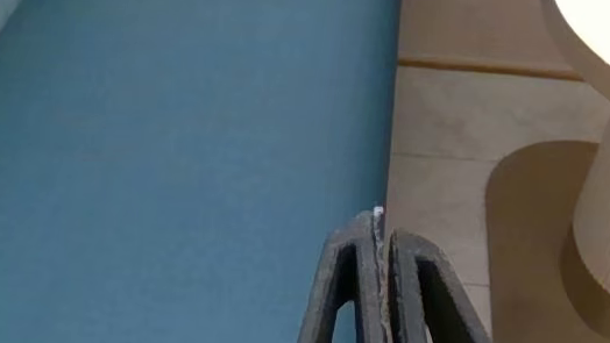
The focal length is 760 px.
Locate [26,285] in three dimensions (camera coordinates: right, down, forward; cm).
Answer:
(-23.8, 9.7, 63.8)

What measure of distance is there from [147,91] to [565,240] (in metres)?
0.772

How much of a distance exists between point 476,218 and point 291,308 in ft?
2.685

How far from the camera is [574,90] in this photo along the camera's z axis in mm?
1694

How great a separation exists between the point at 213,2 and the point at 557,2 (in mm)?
624

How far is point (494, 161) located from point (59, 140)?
0.936m

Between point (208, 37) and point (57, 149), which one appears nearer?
point (57, 149)

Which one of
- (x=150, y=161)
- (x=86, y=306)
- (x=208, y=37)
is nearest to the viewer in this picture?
(x=86, y=306)

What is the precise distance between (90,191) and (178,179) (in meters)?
0.085

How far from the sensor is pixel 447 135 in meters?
1.564

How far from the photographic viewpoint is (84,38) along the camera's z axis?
37.41 inches

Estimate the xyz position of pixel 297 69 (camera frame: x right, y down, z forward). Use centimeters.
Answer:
(-1.1, -11.5, 89.9)

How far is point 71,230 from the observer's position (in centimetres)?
69.0

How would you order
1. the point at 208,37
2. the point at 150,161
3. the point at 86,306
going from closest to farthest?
1. the point at 86,306
2. the point at 150,161
3. the point at 208,37

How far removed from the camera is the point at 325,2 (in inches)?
40.20

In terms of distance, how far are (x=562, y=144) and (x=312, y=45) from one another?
0.787m

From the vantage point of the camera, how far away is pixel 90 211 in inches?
28.03

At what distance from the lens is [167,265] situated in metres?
0.656

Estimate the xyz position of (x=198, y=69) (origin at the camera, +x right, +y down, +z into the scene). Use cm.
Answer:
(-12.5, -11.5, 89.8)

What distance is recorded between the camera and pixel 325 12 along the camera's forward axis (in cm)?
100.0

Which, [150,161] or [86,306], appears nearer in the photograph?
[86,306]

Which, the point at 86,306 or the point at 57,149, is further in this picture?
the point at 57,149

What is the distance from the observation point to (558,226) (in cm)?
135.6
